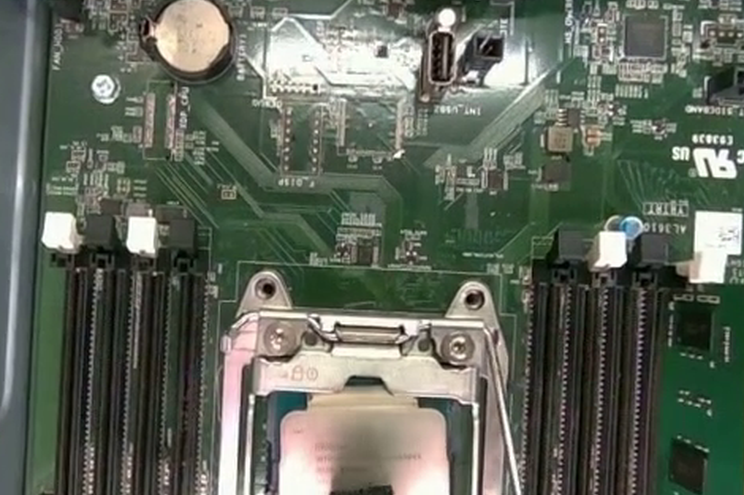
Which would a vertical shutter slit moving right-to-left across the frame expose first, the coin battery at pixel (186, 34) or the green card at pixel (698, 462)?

the green card

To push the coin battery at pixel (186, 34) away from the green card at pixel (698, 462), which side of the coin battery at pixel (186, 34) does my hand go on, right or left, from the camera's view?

right

